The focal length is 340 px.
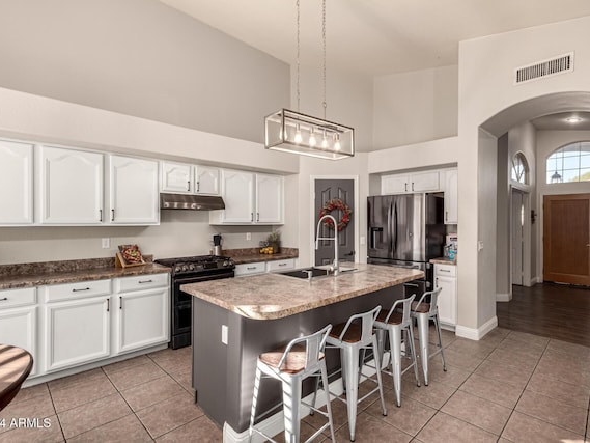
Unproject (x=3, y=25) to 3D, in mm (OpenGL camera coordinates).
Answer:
(-2603, 1755, -3174)

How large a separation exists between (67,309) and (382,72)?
5.21 metres

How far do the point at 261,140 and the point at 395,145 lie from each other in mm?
2204

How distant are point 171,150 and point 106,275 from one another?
4.86 ft

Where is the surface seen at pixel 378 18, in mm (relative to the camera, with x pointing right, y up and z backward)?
(950, 2287, -3809)

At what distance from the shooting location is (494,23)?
3.64 metres

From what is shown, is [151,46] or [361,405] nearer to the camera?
[361,405]

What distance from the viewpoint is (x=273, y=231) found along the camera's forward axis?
555cm

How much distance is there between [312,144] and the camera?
2883 millimetres

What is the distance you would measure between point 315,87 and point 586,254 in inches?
257

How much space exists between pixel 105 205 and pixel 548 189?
8.51 metres

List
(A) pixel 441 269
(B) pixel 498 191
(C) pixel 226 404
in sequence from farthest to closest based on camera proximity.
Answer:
(B) pixel 498 191, (A) pixel 441 269, (C) pixel 226 404

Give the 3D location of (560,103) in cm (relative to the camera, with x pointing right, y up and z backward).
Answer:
(295, 131, -368)

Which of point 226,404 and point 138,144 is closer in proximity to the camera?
point 226,404

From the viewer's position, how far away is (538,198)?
7477 mm

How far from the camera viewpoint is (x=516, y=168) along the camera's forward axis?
6.52 meters

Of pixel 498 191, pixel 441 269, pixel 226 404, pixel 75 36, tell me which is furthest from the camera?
pixel 498 191

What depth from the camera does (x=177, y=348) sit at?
3.84 m

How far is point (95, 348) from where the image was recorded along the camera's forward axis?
10.8 feet

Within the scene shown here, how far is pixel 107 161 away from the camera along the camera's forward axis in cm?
361

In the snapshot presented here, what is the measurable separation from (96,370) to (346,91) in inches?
199

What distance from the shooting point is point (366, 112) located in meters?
5.77

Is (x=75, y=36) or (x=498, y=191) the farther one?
(x=498, y=191)
